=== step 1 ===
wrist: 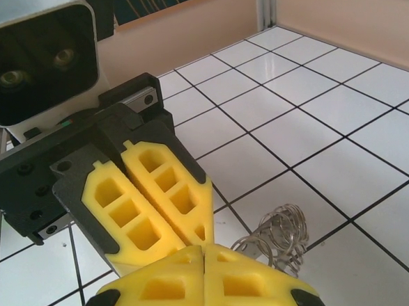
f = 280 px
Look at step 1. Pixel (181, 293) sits 7 centimetres from the camera.
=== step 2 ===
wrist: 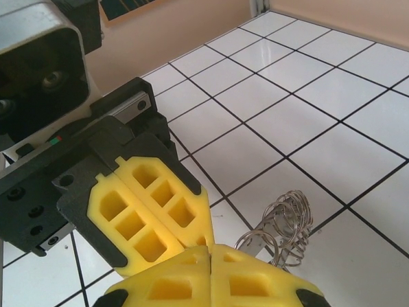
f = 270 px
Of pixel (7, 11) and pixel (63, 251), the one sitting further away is pixel (63, 251).
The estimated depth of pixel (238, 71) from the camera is 54 centimetres.
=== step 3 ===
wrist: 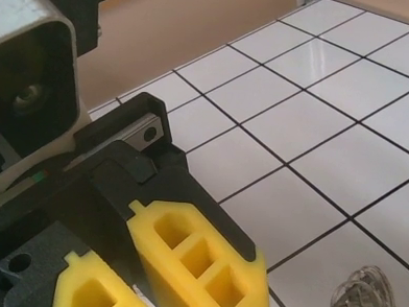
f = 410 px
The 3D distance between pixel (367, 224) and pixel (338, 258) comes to 4 centimetres.
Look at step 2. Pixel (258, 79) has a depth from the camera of 51 centimetres.
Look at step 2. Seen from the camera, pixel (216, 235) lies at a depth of 32 centimetres.
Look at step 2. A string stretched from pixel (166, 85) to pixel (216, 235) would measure 37 centimetres.
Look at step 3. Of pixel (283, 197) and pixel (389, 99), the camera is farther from pixel (389, 99).
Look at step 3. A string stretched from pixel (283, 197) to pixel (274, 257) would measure 7 centimetres.
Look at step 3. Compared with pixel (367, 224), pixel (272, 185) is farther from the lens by 7 centimetres.
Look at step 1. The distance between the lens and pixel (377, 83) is 47 centimetres.
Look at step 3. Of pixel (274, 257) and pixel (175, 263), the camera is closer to pixel (175, 263).
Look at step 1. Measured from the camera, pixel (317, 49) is 60 centimetres away.
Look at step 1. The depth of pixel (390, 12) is 50 centimetres.
